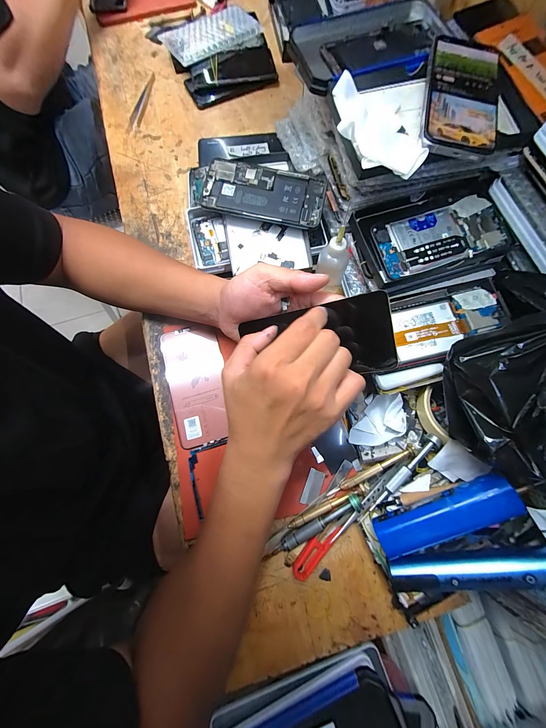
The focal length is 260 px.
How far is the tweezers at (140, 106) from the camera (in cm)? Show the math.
Edges: (153, 73), (131, 131)
Actual size across the line of sight ≈ 11.1 cm
Size in pixels = √((153 - 131)² + (131 - 73)²) = 62 px
Depth = focal length · actual size / size in pixels = 260 · 11.1 / 62 = 46.5 cm
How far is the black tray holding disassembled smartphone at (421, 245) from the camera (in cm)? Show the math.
Edges: (359, 260), (501, 217)
Actual size across the line of sight ≈ 19.1 cm
Size in pixels = √((501 - 359)² + (260 - 217)²) = 148 px
Depth = focal length · actual size / size in pixels = 260 · 19.1 / 148 = 33.6 cm
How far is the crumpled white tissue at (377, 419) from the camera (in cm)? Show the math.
Edges: (350, 430), (406, 430)
Actual size across the line of sight ≈ 6.5 cm
Size in pixels = 406 - 350 = 56 px
Depth = focal length · actual size / size in pixels = 260 · 6.5 / 56 = 30.2 cm
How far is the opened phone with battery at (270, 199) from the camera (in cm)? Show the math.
Edges: (203, 182), (323, 206)
Actual size across the line of sight ≈ 16.1 cm
Size in pixels = √((323 - 203)² + (206 - 182)²) = 122 px
Depth = focal length · actual size / size in pixels = 260 · 16.1 / 122 = 34.3 cm
